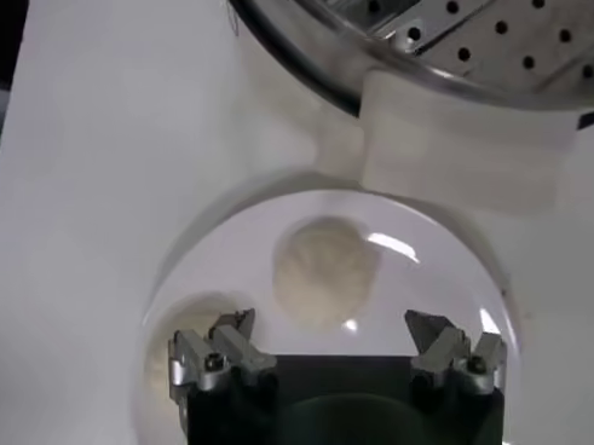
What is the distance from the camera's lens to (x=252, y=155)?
0.340 metres

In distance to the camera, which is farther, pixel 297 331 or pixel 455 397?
pixel 297 331

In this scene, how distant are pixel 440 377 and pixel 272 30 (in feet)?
0.529

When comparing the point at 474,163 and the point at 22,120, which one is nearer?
the point at 474,163

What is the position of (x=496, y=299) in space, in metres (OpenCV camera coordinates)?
(0.167, 0.064, 0.323)

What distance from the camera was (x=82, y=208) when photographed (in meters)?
0.336

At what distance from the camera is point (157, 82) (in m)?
0.340

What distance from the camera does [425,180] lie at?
0.155 meters

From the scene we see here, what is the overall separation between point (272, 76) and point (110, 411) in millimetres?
313

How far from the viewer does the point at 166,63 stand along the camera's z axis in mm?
340

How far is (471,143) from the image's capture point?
0.483 feet

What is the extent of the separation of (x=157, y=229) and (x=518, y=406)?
1.149ft

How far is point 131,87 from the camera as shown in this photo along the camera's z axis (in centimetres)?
33.9

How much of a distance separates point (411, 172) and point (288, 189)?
0.193 m

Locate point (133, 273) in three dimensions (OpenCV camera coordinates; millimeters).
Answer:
(-136, 43, 335)

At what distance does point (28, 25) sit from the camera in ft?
1.113

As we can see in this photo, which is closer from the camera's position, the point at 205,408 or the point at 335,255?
the point at 205,408

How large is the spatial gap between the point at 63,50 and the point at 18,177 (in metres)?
0.113

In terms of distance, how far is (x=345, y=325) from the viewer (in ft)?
1.099

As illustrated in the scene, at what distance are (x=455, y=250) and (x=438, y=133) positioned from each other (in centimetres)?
20.1

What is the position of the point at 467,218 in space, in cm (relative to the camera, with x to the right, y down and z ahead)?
(15.1, -0.4, 34.3)
